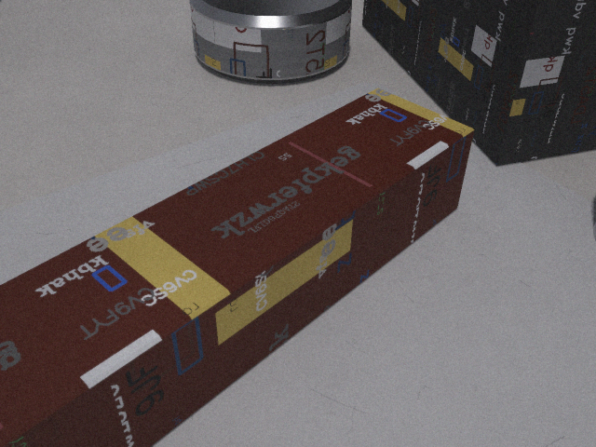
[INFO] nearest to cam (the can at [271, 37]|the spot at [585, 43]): The spot at [585, 43].
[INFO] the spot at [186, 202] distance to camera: 19 cm.
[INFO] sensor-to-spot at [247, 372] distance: 18 cm.
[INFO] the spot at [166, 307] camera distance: 15 cm.
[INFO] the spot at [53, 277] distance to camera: 16 cm.
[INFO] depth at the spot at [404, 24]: 33 cm.
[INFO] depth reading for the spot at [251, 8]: 31 cm.
